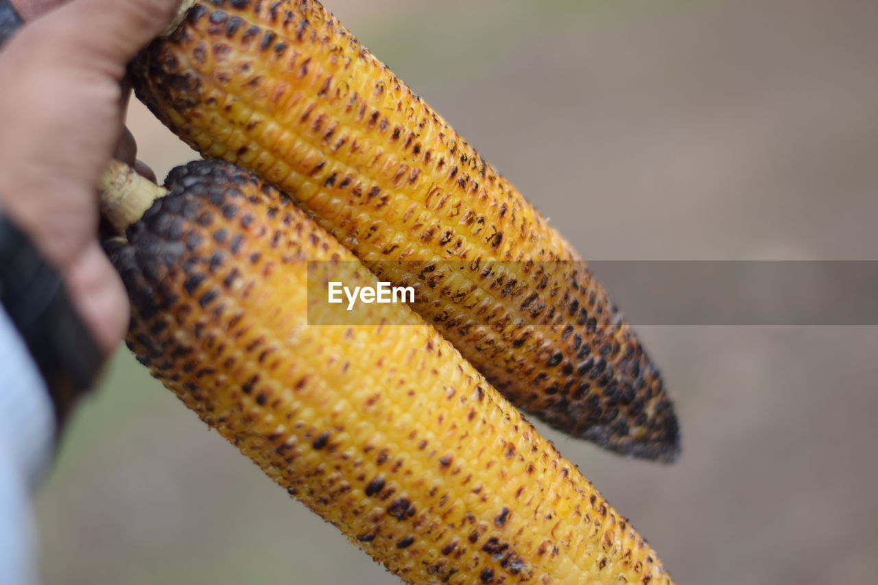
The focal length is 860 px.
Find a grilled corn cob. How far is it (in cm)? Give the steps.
Position in the image: (354, 398)
Opposite edges: (103, 205), (670, 582)
Apparent span = sqrt((670 - 103)^2 + (582 - 205)^2) = 681 px
Physical span: about 16.0 cm
Depth = focal length * physical span / apparent span = 860 * 16.0 / 681 = 20.2 cm
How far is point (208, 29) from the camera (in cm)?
19.2
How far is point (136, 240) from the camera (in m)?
0.190
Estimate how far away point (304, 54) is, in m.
0.200
